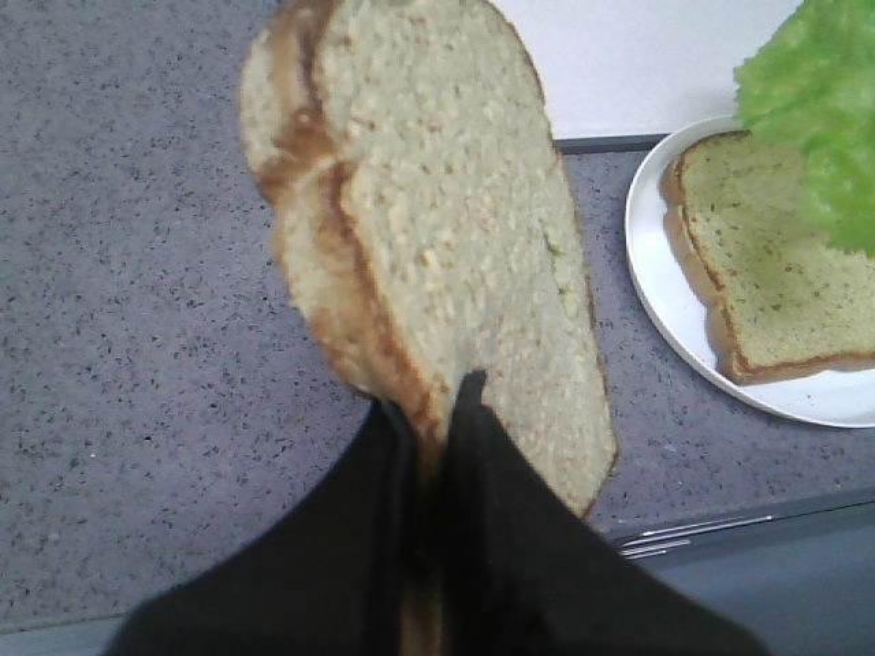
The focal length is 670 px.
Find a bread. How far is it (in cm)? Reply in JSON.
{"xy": [788, 299], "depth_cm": 32.5}
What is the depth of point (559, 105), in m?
0.392
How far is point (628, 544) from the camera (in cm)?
28.5
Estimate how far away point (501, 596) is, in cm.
6.9
